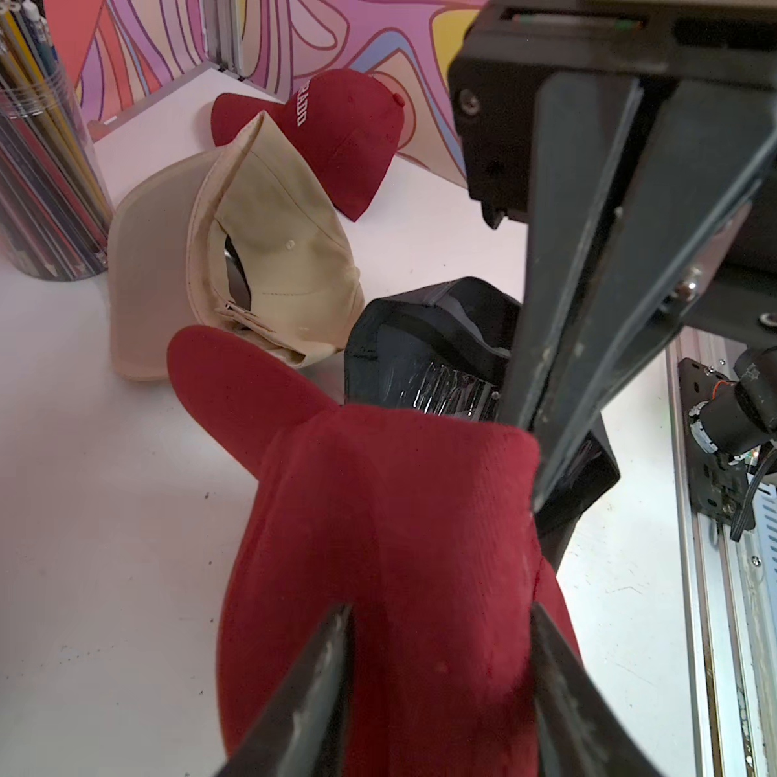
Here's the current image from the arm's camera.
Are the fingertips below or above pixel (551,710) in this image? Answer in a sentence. The fingertips appear above pixel (551,710) in the image.
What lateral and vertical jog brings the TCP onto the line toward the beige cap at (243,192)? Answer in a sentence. Aligning the claw with the beige cap in the gripper frame takes 0.16 m left and 0.06 m up.
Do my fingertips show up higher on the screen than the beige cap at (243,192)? No.
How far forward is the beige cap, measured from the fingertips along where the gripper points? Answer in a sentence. Ignoring sideways offset, the beige cap is ahead of the fingertips along the approach axis by 0.33 m.
